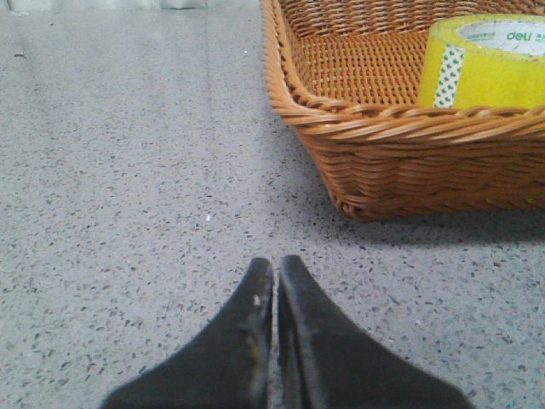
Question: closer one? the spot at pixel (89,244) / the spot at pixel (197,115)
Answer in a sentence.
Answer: Depth-wise, of the spot at pixel (89,244) and the spot at pixel (197,115), the nearer is the spot at pixel (89,244).

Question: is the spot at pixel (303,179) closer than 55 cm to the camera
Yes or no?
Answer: yes

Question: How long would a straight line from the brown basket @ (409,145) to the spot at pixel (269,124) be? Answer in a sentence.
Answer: The estimated distance from the spot at pixel (269,124) to the brown basket @ (409,145) is 15.6 cm.

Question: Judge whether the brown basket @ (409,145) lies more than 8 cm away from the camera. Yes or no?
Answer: yes

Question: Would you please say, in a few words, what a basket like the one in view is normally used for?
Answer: Holding or carrying things

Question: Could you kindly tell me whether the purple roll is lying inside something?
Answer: The roll is yellow rather than purple, and yes, it is inside something.

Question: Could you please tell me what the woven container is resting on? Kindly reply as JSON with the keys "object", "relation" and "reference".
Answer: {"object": "woven container", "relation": "on", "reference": "speckled grey surface"}

